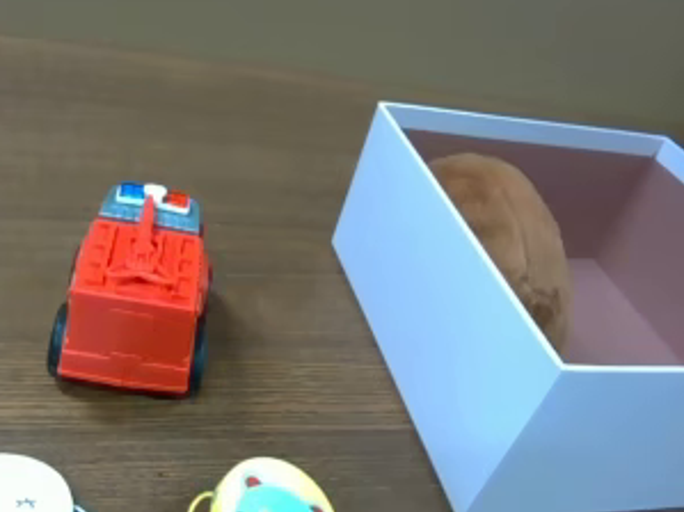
### If the frame were rotated by one half-turn, where would the red toy truck near column 129, row 339 sit relative to the brown plush near column 495, row 197, left or right?
right

### If the image were flipped left-to-right, on which side of the brown plush near column 495, row 197 would the red toy truck near column 129, row 339 be, left or right?
right

